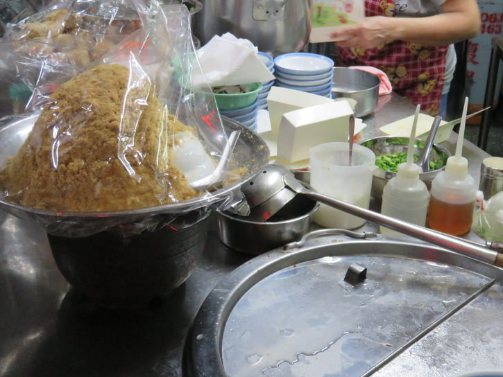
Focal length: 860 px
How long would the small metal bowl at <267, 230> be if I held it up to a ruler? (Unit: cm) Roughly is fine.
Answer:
About 16 centimeters
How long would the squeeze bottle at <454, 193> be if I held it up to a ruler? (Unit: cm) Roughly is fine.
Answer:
About 21 centimeters
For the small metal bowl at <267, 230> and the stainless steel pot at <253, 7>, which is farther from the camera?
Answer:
The stainless steel pot
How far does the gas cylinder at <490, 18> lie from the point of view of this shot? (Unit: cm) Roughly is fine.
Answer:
About 367 centimeters
